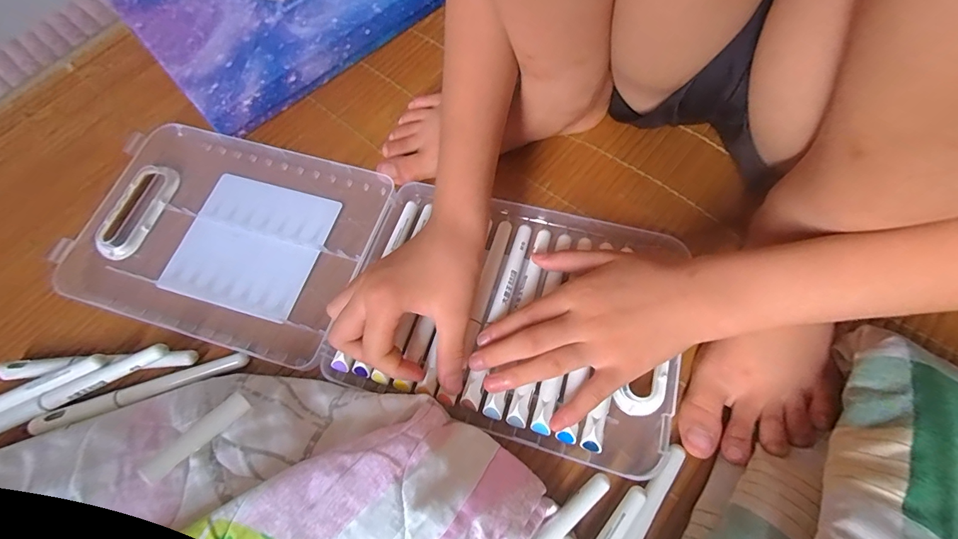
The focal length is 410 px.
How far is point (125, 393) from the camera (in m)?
0.27
